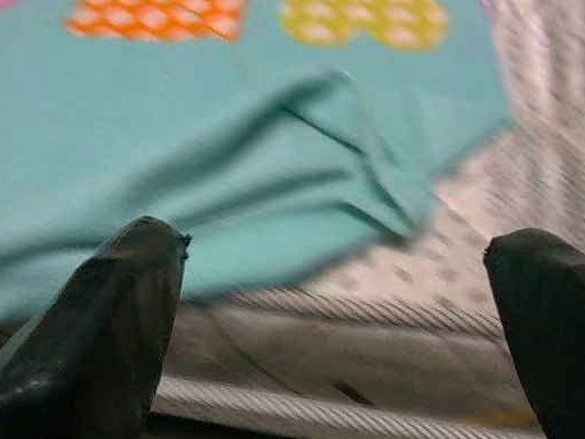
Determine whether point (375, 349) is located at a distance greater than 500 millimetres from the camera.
no
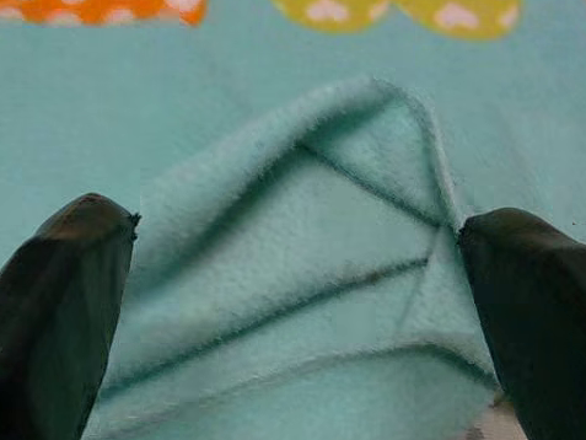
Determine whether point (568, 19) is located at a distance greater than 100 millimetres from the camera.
yes
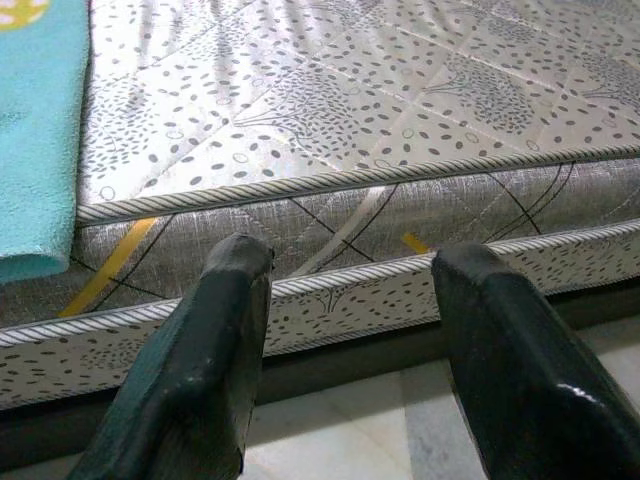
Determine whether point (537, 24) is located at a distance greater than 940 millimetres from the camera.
no
